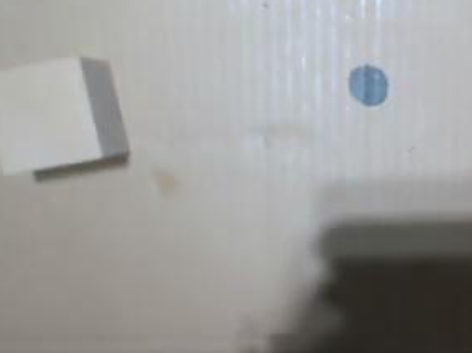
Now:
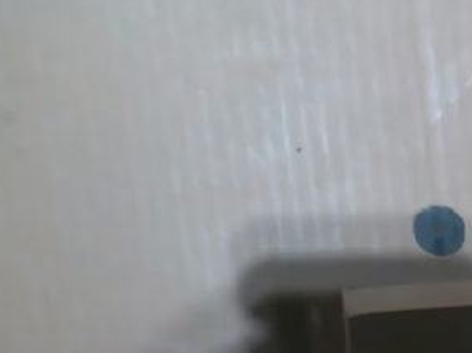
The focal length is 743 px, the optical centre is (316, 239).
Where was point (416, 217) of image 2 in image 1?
[352, 73]
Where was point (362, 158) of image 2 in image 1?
[315, 19]
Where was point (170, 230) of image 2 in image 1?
[160, 58]
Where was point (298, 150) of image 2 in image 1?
[266, 6]
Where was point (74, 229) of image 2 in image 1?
[89, 47]
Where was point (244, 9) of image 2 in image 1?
out of view
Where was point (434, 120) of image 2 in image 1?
out of view
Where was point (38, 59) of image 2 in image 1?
out of view
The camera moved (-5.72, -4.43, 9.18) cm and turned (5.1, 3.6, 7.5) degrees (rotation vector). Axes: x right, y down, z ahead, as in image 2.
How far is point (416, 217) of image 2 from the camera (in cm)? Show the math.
Match in image 1: (352, 73)
Lens distortion: small
Corrected for the turn = (352, 73) rotated by (-5.1, -3.6, -7.5) degrees = (288, 141)
Parallax in x = 288 − 416 = -128 px
Pixels from centre = 288 − 316 = -28 px
Depth = (focal length × move right − pixels from centre × move ahead) / parallax = (743 × (-5.72) − (-28) × 9.18) / (-128) = (-4249.96 − (-257.04)) / (-128) = -3992.92 / (-128) = 31.2 cm
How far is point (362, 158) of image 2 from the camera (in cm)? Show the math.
Match in image 1: (315, 19)
Lens distortion: small
Corrected for the turn = (315, 19) rotated by (-5.1, -3.6, -7.5) degrees = (245, 94)
Parallax in x = 245 − 362 = -117 px
Pixels from centre = 245 − 316 = -71 px
Depth = (focal length × move right − pixels from centre × move ahead) / parallax = (743 × (-5.72) − (-71) × 9.18) / (-117) = (-4249.96 − (-651.78)) / (-117) = -3598.18 / (-117) = 30.8 cm
